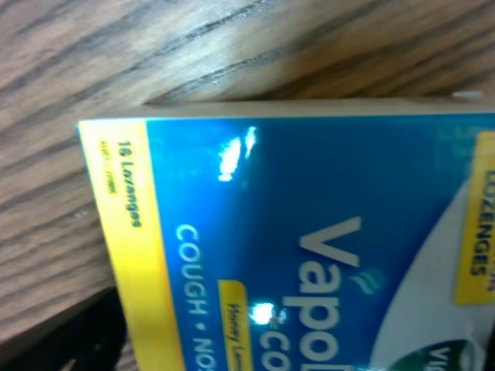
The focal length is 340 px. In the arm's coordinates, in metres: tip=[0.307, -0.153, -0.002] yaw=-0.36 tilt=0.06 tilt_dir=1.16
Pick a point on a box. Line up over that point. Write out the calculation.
Box: pixel (314, 217)
Spot straight below the gripper: (278, 290)
Offset right in the image ≈ 0.005 m
Offset up in the image ≈ 0.039 m
Image right, in the arm's axes = (cos(yaw), sin(yaw)) = (cos(-0.36), sin(-0.36)) = (0.936, -0.352)
Image up, in the arm's axes = (-sin(yaw), cos(yaw)) = (0.352, 0.936)
Move = offset right × image right + offset up × image up = 0.005 × (0.936, -0.352) + 0.039 × (0.352, 0.936) = (0.018, 0.035) m
New position = tip + move = (0.307, -0.153) + (0.018, 0.035) = (0.325, -0.118) m
Length of the move = √(0.018² + 0.035²) = 0.039 m
Lined up before the move (within 0.02 m)? 0.039 ≥ 0.02, so no
